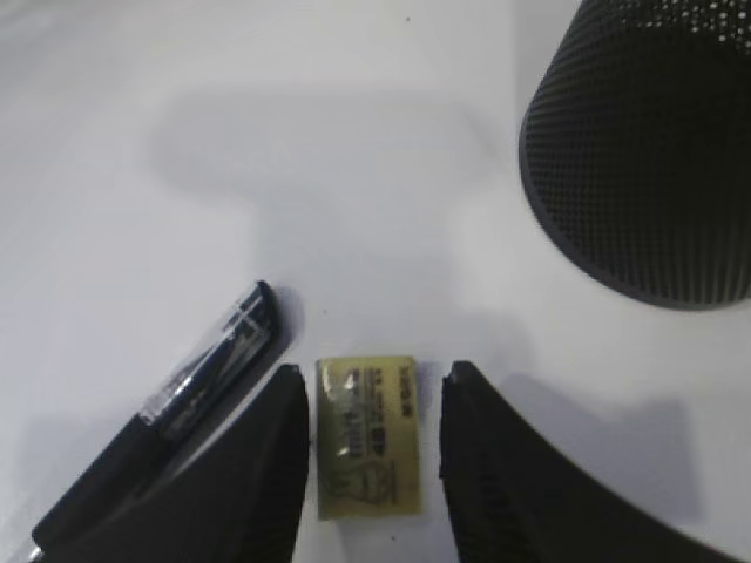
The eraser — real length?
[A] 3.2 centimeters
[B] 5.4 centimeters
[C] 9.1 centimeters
A

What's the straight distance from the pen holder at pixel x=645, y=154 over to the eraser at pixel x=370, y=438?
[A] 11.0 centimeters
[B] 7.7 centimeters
B

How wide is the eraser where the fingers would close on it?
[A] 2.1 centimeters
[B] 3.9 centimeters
A

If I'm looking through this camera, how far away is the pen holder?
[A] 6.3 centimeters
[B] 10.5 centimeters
B

